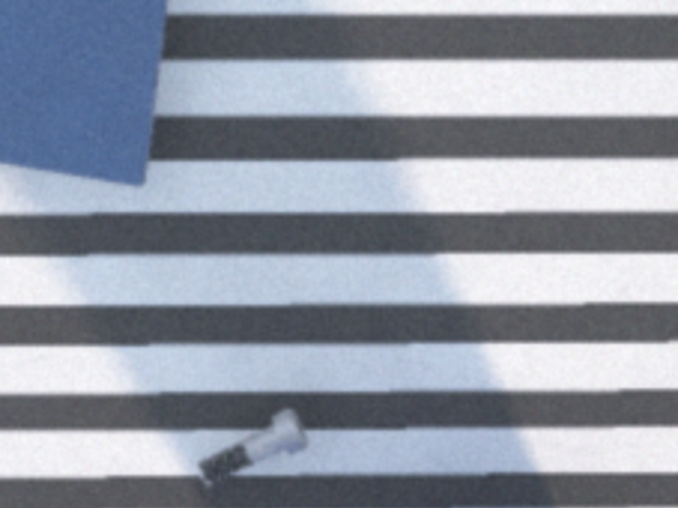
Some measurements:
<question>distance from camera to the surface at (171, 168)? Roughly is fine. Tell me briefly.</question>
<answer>20 centimetres from the camera.</answer>
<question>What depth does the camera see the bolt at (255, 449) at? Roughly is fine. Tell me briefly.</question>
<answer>Looks like 20 centimetres.</answer>
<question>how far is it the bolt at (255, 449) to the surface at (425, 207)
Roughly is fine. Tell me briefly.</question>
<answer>Best guess: 6 centimetres.</answer>
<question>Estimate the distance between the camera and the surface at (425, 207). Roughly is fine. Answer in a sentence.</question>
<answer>The depth is 20 centimetres.</answer>
